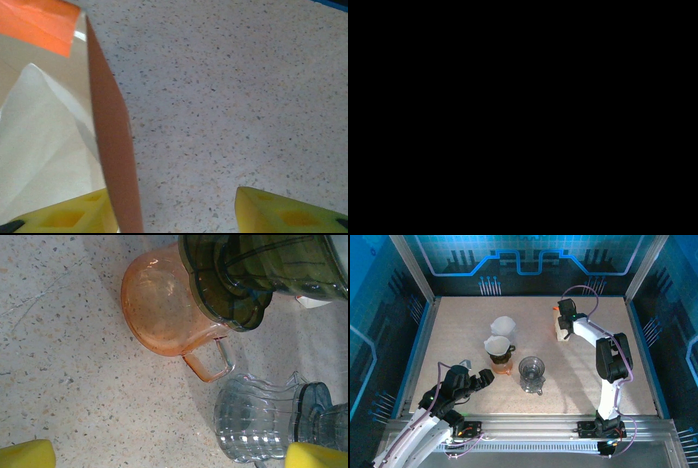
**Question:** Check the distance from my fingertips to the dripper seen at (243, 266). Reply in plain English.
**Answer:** Estimated at 0.118 metres.

